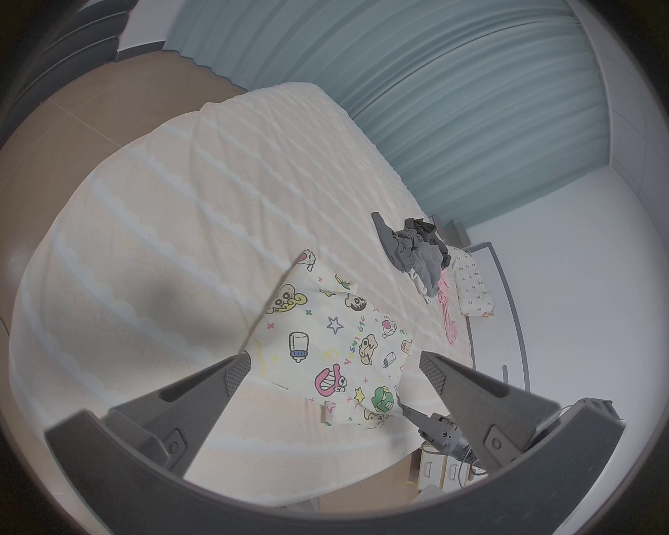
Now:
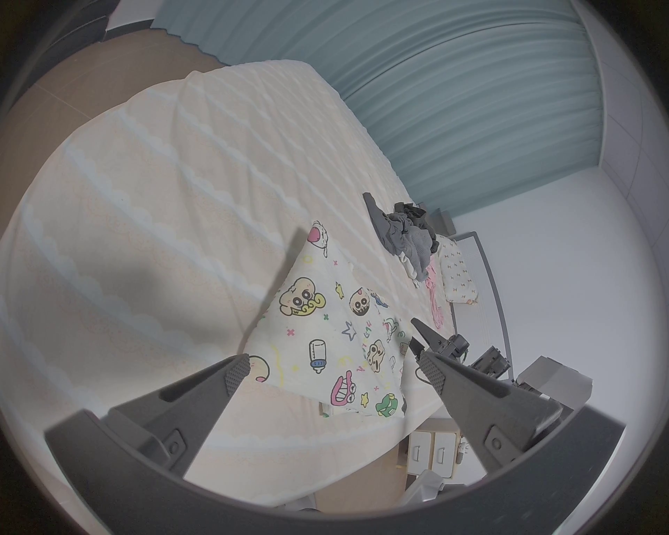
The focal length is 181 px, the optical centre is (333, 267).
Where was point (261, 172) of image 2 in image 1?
[272, 203]
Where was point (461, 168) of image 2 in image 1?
[472, 178]
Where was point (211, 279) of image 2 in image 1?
[228, 303]
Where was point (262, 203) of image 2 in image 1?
[273, 233]
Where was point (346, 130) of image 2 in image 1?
[355, 150]
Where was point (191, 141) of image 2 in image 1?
[208, 178]
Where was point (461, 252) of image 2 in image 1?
[476, 263]
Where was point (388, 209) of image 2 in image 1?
[398, 226]
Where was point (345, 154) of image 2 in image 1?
[353, 175]
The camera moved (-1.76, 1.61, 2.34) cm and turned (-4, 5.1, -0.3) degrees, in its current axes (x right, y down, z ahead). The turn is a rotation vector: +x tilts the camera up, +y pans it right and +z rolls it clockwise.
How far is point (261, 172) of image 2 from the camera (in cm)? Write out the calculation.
Match in image 1: (272, 203)
Lens distortion: too large to triangulate
Estimated depth ≈ 23.9 cm
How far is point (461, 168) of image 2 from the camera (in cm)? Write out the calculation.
Match in image 1: (472, 178)
Lens distortion: too large to triangulate
Estimated depth ≈ 130.0 cm
